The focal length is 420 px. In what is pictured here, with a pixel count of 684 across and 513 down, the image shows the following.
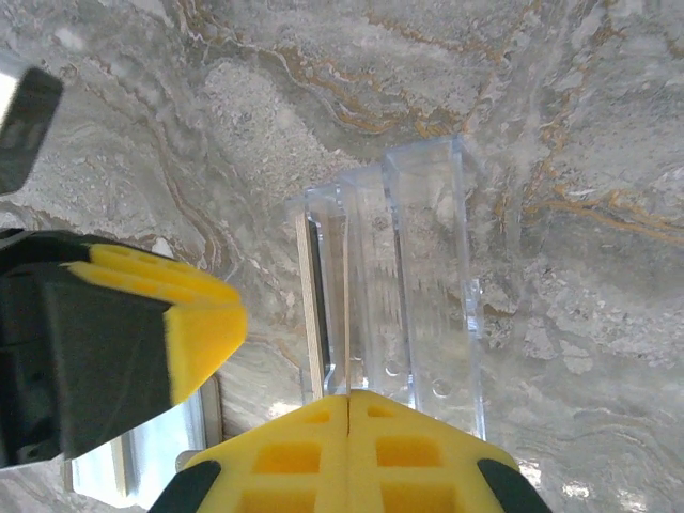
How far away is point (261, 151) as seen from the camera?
25.1 cm

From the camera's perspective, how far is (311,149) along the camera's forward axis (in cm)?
23.7

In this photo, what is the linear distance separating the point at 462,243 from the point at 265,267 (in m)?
0.117

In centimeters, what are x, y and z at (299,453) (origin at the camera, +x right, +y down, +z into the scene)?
(-0.8, 3.4, 7.2)

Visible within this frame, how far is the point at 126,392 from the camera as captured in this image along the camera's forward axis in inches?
5.19

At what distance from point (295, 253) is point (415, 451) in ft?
0.598

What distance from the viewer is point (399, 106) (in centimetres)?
21.6

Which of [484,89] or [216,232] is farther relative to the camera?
[216,232]

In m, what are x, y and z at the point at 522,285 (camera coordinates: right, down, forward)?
(0.085, 0.014, 0.199)

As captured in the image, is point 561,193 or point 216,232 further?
point 216,232

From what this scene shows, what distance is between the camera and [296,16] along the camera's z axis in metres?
0.235

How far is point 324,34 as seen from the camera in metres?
0.230

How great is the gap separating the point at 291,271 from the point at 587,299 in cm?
15.4

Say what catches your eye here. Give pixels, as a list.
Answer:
- clear plastic box [426, 278]

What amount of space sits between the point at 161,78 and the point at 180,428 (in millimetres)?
235

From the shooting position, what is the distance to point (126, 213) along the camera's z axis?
298 millimetres

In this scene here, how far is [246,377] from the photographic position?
0.873ft

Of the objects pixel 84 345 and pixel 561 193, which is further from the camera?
pixel 561 193
